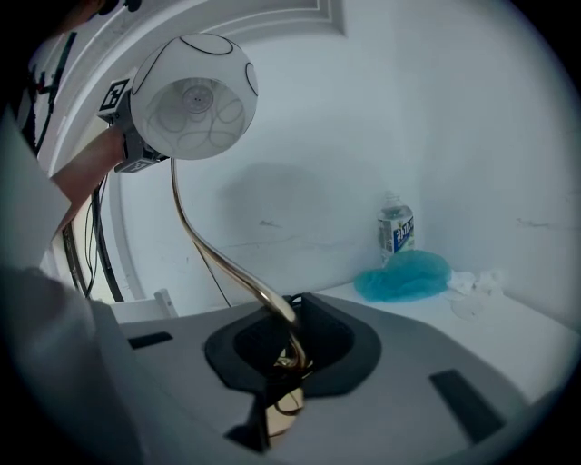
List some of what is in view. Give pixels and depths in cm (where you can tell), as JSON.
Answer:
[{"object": "crumpled blue cloth", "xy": [406, 274], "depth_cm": 21.5}, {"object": "water bottle", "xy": [396, 229]}]

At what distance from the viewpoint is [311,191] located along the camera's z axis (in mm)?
288

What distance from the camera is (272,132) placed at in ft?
0.888

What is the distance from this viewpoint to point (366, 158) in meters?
0.276

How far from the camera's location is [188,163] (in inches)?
10.91

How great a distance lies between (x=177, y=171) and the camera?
0.279 meters

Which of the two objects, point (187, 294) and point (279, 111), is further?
point (187, 294)

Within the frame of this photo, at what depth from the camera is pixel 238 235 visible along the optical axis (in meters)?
0.300

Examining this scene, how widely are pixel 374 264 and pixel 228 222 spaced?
14.48 inches

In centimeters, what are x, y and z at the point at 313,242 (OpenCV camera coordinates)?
(4.6, 2.9, 30.3)

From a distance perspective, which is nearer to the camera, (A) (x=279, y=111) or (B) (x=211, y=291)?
(A) (x=279, y=111)

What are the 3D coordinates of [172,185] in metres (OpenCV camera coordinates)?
(-0.318, -0.117, 0.282)

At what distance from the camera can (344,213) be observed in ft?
0.964

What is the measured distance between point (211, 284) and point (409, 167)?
0.599m

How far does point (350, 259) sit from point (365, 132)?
0.311 metres

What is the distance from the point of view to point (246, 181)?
0.285 meters

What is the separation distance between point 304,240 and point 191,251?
0.952 feet
